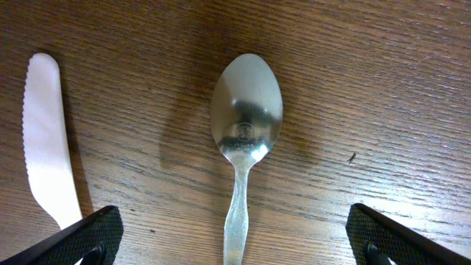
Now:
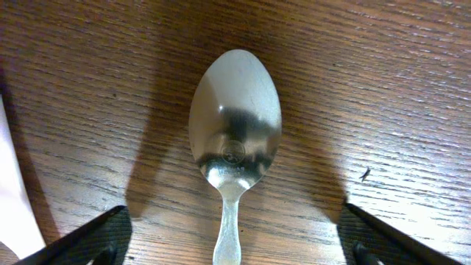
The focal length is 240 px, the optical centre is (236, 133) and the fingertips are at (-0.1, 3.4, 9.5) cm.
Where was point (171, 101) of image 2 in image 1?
[194, 94]
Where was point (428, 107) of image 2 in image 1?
[401, 101]
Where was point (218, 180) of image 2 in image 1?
[232, 155]
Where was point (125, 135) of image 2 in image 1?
[155, 121]
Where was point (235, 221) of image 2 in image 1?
[245, 192]
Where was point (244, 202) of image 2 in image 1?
[251, 181]
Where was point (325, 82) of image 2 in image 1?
[318, 80]
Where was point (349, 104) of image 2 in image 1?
[338, 98]
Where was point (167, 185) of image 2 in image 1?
[186, 165]
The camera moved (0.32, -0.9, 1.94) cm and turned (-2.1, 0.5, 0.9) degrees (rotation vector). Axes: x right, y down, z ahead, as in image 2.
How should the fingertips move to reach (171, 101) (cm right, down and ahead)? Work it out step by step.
Same point in image 1: (194, 94)
Lens distortion: small
With the camera's turn undone = (194, 94) rotated by (2.1, -0.5, -0.9) degrees = (191, 86)
Parallax in x = 191 - 171 = 20 px
Pixels from centre = 191 - 236 = -45 px
Depth = (focal length × move right - pixels from centre × move ahead) / parallax = (240 × 0.32 - (-45) × 1.94) / 20 = (76.8 - (-87.3)) / 20 = 164.1 / 20 = 8.2 cm
Right of the camera = (x - centre x) × depth / focal length = (171 - 236) × 8.2 / 240 = -2.2 cm
Down from the camera = (y - centre y) × depth / focal length = (101 - 133) × 8.2 / 240 = -1.1 cm
Offset = (right, down, depth) - fingertips = (-2.2, -1.1, 8.2) - (-0.1, 3.4, 9.5) = (-2.1, -4.5, -1.3) cm
Would the fingertips close on that exact spot? no
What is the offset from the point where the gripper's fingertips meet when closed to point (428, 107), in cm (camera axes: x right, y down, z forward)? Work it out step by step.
Same point in image 1: (401, 101)
Lens distortion: small
With the camera's turn undone = (401, 101) rotated by (2.1, -0.5, -0.9) degrees = (398, 90)
Parallax in x = 398 - 428 = -30 px
Pixels from centre = 398 - 236 = 162 px
Depth = (focal length × move right - pixels from centre × move ahead) / parallax = (240 × 0.32 - 162 × 1.94) / (-30) = (76.8 - 314.28) / (-30) = -237.48 / (-30) = 7.9 cm
Right of the camera = (x - centre x) × depth / focal length = (428 - 236) × 7.9 / 240 = 6.3 cm
Down from the camera = (y - centre y) × depth / focal length = (107 - 133) × 7.9 / 240 = -0.9 cm
Offset = (right, down, depth) - fingertips = (6.3, -0.9, 7.9) - (-0.1, 3.4, 9.5) = (6.4, -4.3, -1.6) cm
Would the fingertips close on that exact spot? no
